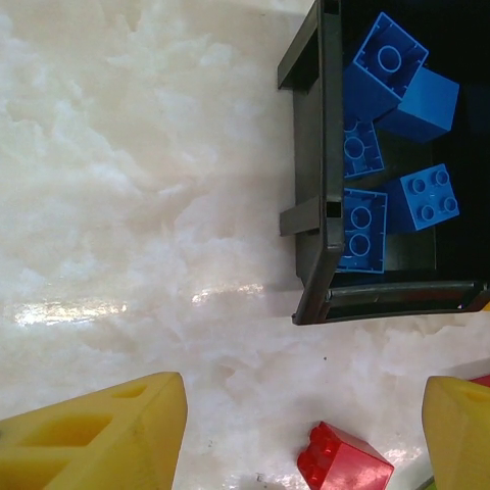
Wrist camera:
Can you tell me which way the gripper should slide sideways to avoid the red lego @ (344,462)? left
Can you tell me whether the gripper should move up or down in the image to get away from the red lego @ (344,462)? up
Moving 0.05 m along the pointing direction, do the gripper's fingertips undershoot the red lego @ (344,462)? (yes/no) yes
